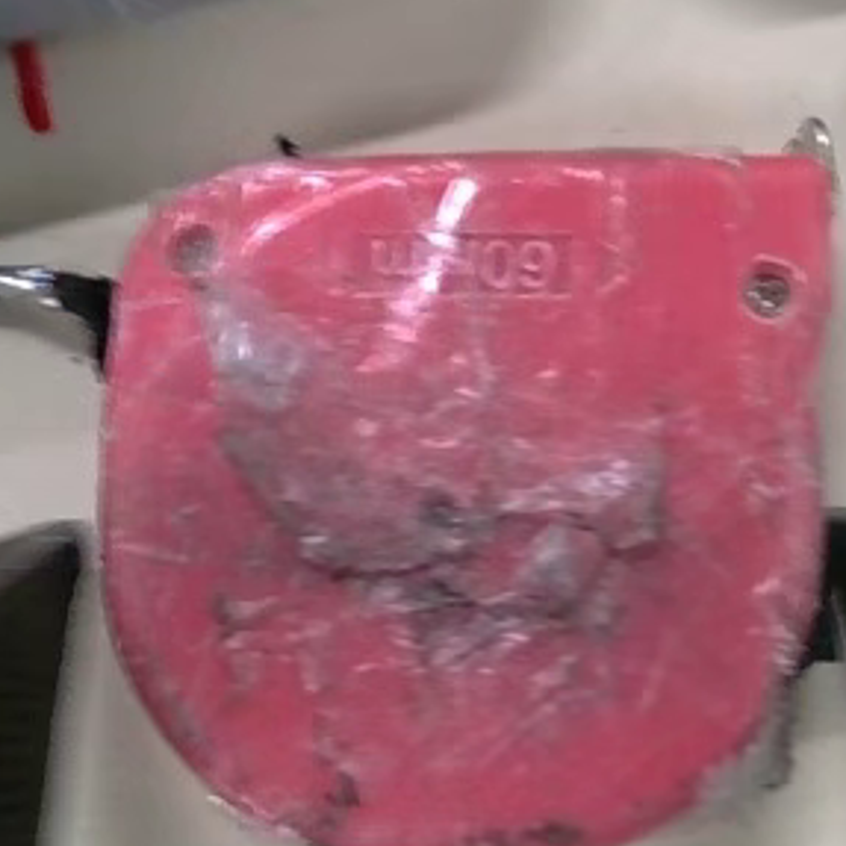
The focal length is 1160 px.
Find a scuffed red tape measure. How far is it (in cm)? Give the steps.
Location: (467, 520)
Edges: (104, 512), (820, 512)
Span in pixels = 820 − 104 = 716 px
Actual span ≈ 5.5 cm
Depth = focal length × actual span / span in pixels = 1160 × 5.5 / 716 = 8.9 cm
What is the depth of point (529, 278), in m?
0.089
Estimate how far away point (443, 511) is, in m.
0.088
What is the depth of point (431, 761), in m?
0.086
